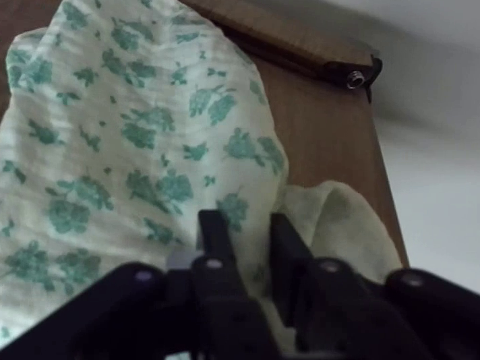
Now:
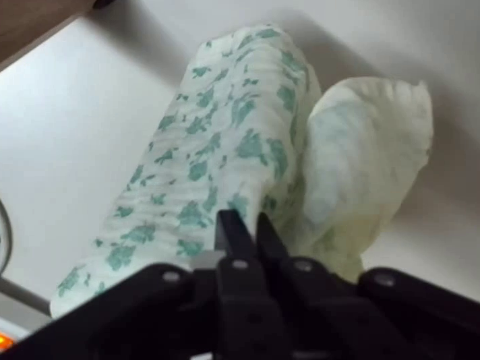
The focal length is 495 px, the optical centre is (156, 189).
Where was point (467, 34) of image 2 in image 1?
out of view
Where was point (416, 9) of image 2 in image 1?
out of view
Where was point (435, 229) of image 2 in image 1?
out of view
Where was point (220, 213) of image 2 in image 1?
moved
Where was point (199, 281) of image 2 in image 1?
on the gripper
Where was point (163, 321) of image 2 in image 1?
on the gripper
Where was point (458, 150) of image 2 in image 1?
out of view
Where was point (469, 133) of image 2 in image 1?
out of view
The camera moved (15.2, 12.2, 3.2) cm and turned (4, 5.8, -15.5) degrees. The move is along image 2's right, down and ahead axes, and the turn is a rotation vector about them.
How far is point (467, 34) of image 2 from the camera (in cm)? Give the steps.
Match in image 1: out of view, so can't triangulate
Depth by eye: about 34.7 cm
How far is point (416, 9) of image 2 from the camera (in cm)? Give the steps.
Match in image 1: out of view, so can't triangulate
Depth by eye: about 34.4 cm
